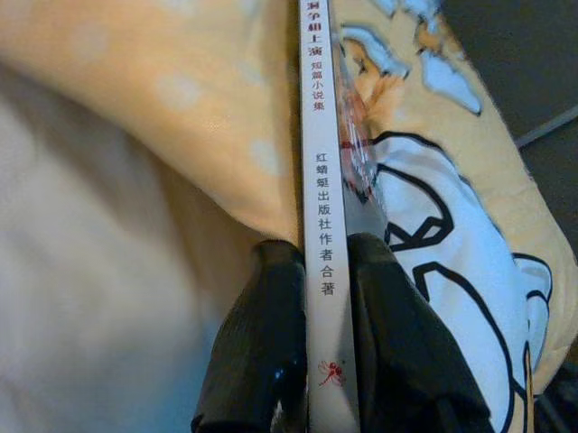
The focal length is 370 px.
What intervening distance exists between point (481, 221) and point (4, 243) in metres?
0.252

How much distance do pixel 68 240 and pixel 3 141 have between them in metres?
0.039

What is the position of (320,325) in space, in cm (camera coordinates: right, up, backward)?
(0.6, -2.3, -7.9)

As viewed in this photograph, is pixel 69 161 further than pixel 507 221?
No

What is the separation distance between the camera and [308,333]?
0.078 metres

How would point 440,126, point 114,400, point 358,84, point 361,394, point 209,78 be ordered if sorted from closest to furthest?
1. point 361,394
2. point 209,78
3. point 114,400
4. point 358,84
5. point 440,126

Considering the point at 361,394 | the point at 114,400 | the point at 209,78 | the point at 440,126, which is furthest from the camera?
the point at 440,126

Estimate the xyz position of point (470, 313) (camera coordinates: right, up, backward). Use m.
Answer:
(0.099, -0.053, -0.204)

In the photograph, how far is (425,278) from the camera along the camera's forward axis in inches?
7.98

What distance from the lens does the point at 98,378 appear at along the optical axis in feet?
0.421

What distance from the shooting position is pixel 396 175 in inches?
9.26

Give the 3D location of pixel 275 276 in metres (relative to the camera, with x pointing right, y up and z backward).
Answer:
(-0.004, -0.012, -0.076)

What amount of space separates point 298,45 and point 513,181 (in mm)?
441

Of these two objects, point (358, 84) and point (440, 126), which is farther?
point (440, 126)

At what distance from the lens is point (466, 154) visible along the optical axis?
41.0 centimetres

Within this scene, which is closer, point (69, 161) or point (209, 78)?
point (209, 78)

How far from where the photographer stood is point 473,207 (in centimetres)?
24.6

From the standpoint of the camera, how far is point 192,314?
141 mm

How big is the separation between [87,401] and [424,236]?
18.1cm

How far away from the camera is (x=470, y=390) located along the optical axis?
60mm

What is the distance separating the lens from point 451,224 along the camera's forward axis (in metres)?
0.230

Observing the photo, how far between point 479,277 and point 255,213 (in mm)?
176

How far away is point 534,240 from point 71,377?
1.529ft
